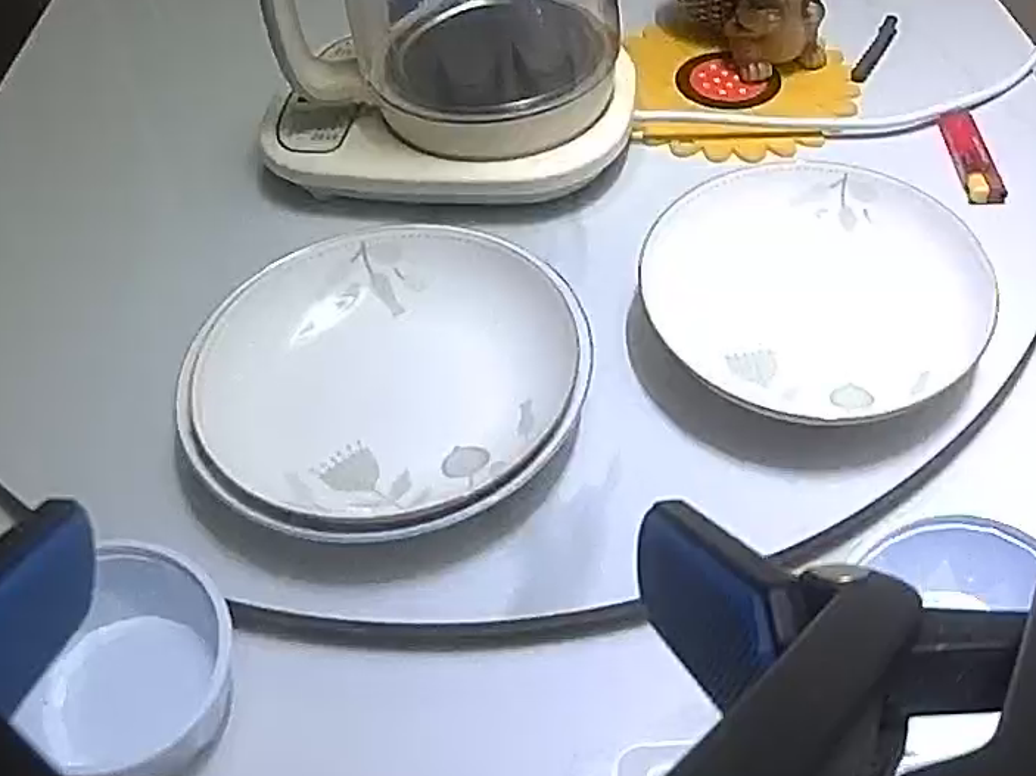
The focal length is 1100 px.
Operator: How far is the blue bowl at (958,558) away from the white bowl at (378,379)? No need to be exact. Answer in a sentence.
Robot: The distance of the blue bowl at (958,558) from the white bowl at (378,379) is about 0.29 metres.
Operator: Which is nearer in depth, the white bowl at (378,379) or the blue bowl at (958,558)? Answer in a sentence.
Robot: Weighing the white bowl at (378,379) against the blue bowl at (958,558) for camera distance, the nearer is the blue bowl.
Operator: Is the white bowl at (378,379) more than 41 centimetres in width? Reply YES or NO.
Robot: NO
